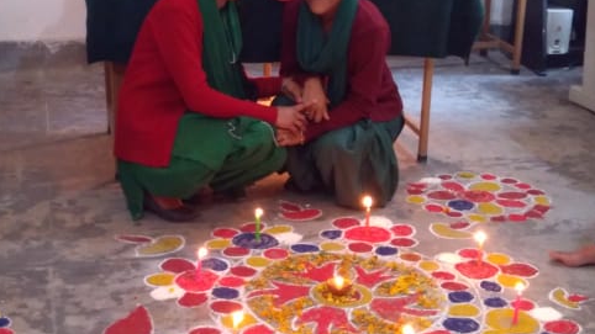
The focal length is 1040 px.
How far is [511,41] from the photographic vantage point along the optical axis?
18.6 ft

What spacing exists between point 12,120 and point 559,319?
2610 mm

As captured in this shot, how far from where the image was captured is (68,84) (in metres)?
5.04

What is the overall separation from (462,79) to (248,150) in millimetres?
2157

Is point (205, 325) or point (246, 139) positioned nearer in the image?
point (205, 325)

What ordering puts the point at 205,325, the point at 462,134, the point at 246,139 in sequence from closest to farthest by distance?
the point at 205,325, the point at 246,139, the point at 462,134

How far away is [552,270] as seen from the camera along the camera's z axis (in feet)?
10.1

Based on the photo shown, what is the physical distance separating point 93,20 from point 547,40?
2.64m

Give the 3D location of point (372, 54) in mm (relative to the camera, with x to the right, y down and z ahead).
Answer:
(245, -370, 3456)

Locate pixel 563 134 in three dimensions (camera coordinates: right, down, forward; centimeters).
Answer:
(110, -13, 438)

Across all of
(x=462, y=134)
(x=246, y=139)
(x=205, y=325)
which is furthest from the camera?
(x=462, y=134)

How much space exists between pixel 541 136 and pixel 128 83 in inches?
72.3

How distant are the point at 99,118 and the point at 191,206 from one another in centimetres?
113

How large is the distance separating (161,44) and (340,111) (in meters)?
0.65

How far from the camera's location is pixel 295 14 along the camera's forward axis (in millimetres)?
3540

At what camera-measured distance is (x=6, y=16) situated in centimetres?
516

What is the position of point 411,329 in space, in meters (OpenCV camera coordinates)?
(0.28, 0.41, 2.63)

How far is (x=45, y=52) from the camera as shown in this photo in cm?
524

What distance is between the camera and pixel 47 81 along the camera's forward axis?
507 centimetres

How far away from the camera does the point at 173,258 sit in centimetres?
312

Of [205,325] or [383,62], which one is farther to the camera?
[383,62]

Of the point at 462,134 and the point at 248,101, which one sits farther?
the point at 462,134

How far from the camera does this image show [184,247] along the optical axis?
3207 mm
